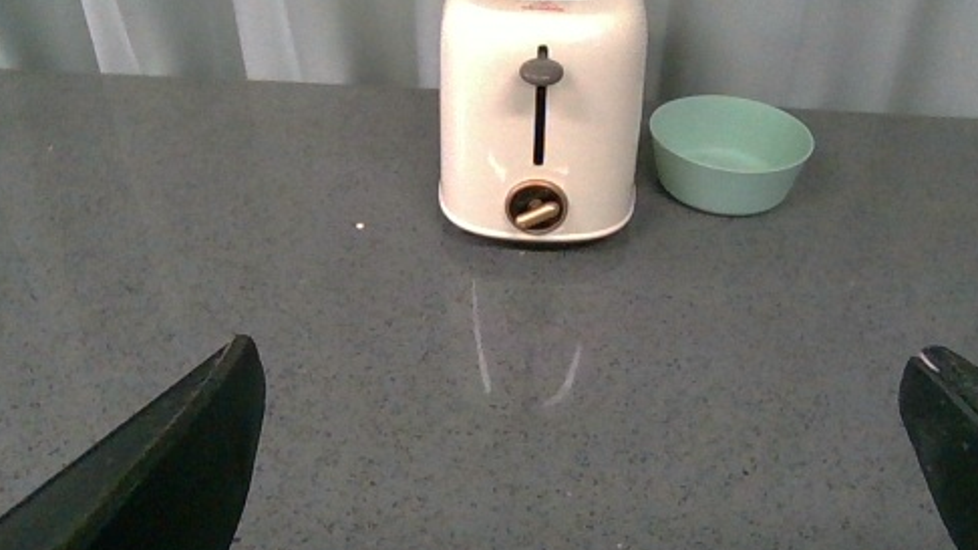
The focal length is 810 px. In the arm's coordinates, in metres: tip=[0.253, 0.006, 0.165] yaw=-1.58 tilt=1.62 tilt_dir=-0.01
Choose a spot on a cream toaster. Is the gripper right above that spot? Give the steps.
Cream toaster: pixel (544, 91)
Going straight down, the gripper lands: below the picture
Offset right in the picture ≈ 0.018 m
Offset up in the picture ≈ 0.362 m
Picture right, in the arm's axes = (cos(yaw), sin(yaw)) = (cos(-1.58), sin(-1.58)) = (-0.009, -1.000)
Picture up, in the arm's axes = (-sin(yaw), cos(yaw)) = (1.000, -0.009)
Move = offset right × picture right + offset up × picture up = 0.018 × (-0.009, -1.000) + 0.362 × (1.000, -0.009) = (0.362, -0.021) m
New position = tip + move = (0.253, 0.006) + (0.362, -0.021) = (0.615, -0.015) m
Distance to move = √(0.362² + (-0.021)²) = 0.363 m
Lined up (within 0.02 m)? 0.363 ≥ 0.02, so no
